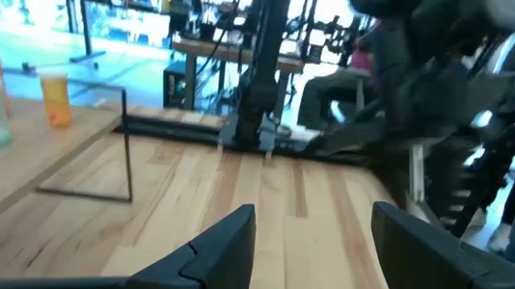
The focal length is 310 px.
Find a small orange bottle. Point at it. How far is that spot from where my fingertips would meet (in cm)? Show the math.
Where the fingertips would meet: at (313, 217), depth: about 11.0 cm
Small orange bottle: at (53, 78), depth: about 32.7 cm
Ahead = object depth - fingertip depth = 32.7 - 11.0 = 21.7 cm
Right of the fingertips: about -25.5 cm
Down from the fingertips: about -10.9 cm
Straight-line distance = sqrt(ahead^2 + right^2 + down^2) = sqrt(21.7^2 + (-25.5)^2 + (-10.9)^2) = 35.2 cm
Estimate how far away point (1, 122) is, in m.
0.297
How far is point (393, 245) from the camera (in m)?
0.089
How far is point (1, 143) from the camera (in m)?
0.302
